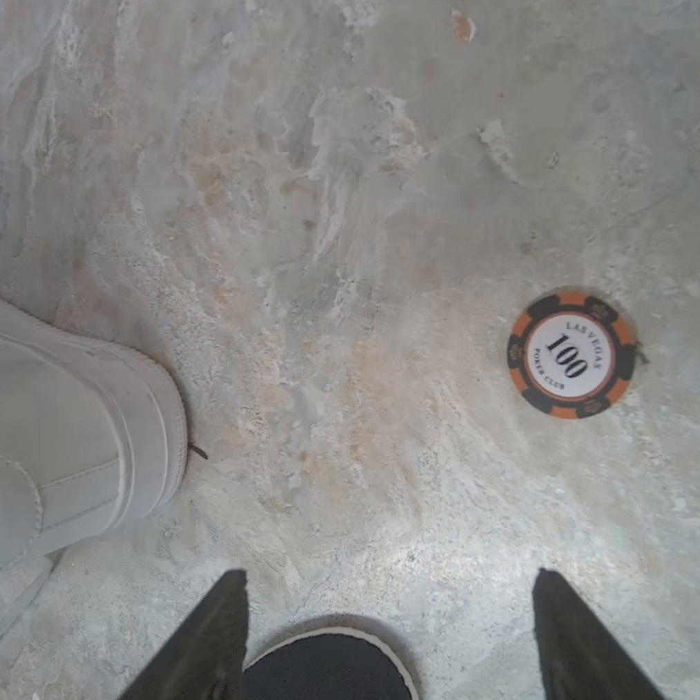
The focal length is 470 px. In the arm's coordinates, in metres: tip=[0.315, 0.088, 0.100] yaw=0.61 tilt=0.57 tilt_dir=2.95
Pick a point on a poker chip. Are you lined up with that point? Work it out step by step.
Poker chip: pixel (573, 354)
Going straight down, the gripper lands at: (484, 458)
Gap right in the picture: about 0.029 m
Gap up in the picture: about 0.038 m
Picture right, in the arm's axes = (cos(yaw), sin(yaw)) = (cos(0.61), sin(0.61)) = (0.820, 0.573)
Picture up, in the arm's axes = (-sin(yaw), cos(yaw)) = (-0.573, 0.820)
Move = gap right * picture right + gap up * picture up = 0.029 * (0.820, 0.573) + 0.038 * (-0.573, 0.820) = (0.002, 0.048) m
Goal = tip + move = (0.315, 0.088) + (0.002, 0.048) = (0.317, 0.136) m
Distance to move = sqrt(0.002^2 + 0.048^2) = 0.048 m
Lined up (within 0.02 m)? 0.048 >= 0.02, so no
